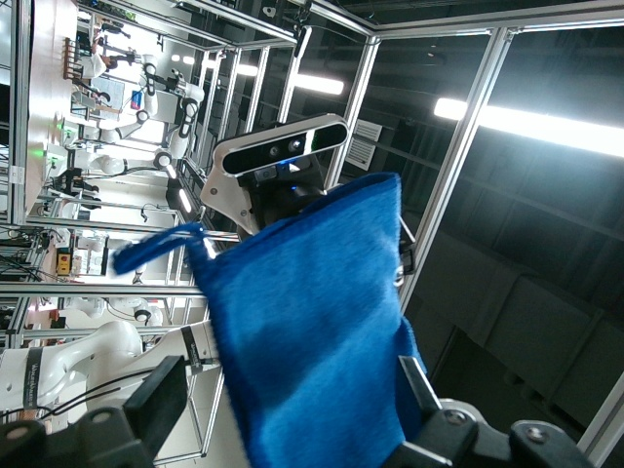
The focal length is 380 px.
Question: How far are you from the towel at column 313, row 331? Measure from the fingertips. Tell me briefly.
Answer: The distance separating the towel at column 313, row 331 from the fingertips is 4.5cm.

